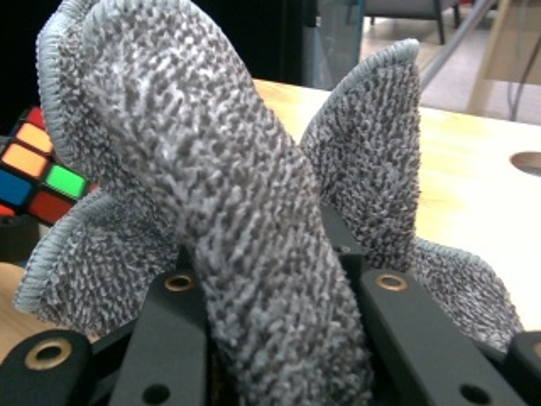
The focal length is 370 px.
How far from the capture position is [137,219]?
0.326 ft

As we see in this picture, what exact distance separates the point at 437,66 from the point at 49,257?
1783mm

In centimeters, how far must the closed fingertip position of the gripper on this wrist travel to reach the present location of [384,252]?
4.0

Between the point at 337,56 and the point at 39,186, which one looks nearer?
the point at 39,186

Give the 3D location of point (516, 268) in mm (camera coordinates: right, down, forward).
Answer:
(163, 43, 260)

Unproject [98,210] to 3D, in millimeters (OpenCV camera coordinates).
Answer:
(-50, 2, 102)

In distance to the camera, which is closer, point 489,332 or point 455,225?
point 489,332

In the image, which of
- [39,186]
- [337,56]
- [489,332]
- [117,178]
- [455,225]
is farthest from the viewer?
[337,56]

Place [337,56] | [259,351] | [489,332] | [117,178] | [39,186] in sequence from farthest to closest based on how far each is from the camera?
[337,56] → [39,186] → [489,332] → [117,178] → [259,351]

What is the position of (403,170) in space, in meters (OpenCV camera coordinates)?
(0.037, -0.009, 0.106)

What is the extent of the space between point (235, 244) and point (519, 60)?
62.66 inches

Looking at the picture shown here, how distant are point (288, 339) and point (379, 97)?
0.227 feet

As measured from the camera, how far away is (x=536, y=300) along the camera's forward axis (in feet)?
0.79

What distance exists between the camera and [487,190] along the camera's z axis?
0.33 meters

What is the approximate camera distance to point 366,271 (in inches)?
3.38

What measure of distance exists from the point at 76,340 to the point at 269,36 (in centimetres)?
144.8

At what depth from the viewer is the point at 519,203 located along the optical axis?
0.32 m

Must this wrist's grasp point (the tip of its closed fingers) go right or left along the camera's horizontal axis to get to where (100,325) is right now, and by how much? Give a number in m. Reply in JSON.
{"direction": "left", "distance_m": 0.044}

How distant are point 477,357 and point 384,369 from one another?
0.64 inches

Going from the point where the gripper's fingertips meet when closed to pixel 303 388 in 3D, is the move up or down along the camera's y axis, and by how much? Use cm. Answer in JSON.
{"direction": "down", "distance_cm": 2.5}

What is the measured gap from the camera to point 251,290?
0.206 feet

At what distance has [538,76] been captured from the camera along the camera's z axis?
1311 millimetres

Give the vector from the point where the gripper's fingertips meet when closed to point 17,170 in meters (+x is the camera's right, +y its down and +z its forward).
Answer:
(-0.118, -0.022, 0.051)

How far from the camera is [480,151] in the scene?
1.259 feet

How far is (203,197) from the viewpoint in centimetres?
6.3

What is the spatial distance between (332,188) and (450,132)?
13.97 inches
